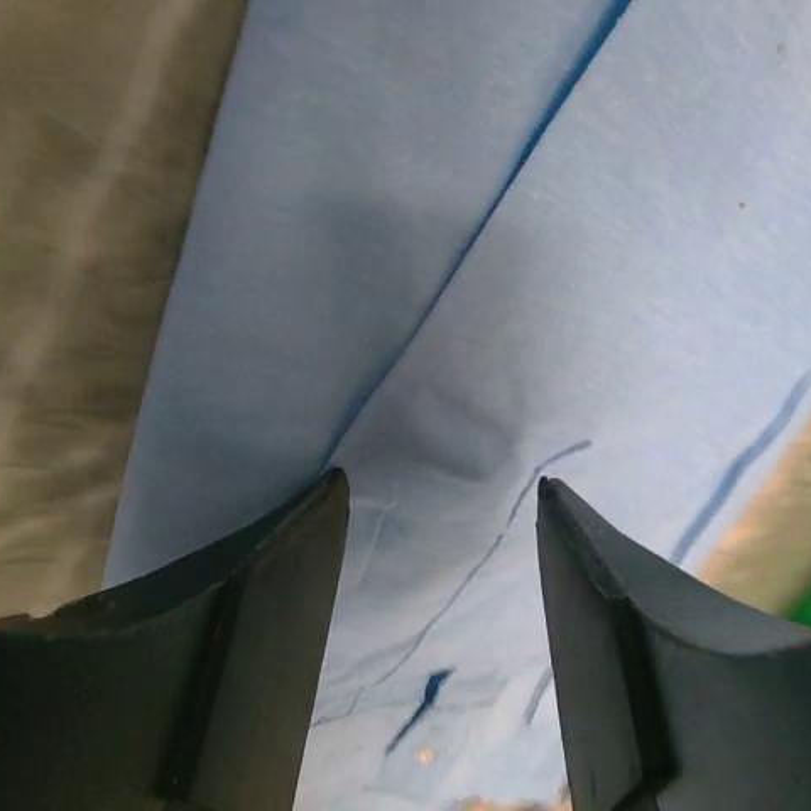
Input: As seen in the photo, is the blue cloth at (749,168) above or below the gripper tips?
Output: In the photo, the blue cloth at (749,168) is above the gripper tips.
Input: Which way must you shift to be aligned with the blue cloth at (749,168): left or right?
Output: Relative to my fingers, the blue cloth at (749,168) is on my right.
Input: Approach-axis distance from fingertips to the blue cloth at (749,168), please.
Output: Ignoring sideways offset, the blue cloth at (749,168) is ahead of the fingertips along the gripper's pointing direction by 7.0 cm.
